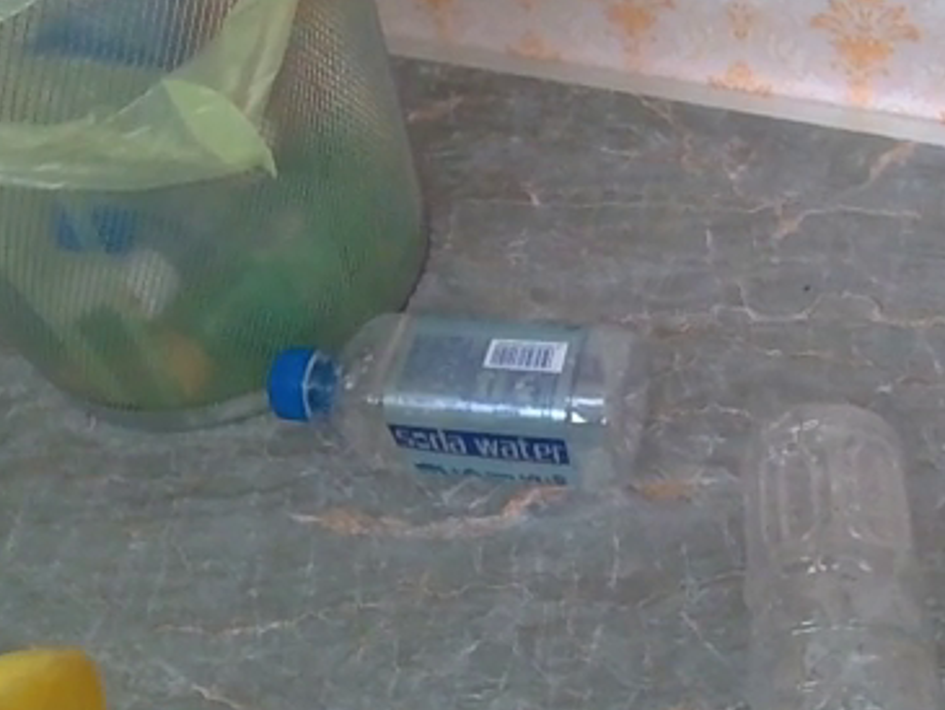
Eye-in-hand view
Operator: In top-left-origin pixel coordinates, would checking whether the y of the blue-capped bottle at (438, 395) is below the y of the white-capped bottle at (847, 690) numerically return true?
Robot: yes
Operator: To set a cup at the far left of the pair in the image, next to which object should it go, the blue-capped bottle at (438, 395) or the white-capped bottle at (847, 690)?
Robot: the blue-capped bottle
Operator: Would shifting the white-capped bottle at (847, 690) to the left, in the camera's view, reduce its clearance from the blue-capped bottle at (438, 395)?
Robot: yes
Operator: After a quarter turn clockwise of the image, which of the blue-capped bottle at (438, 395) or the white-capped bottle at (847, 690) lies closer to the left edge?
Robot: the white-capped bottle
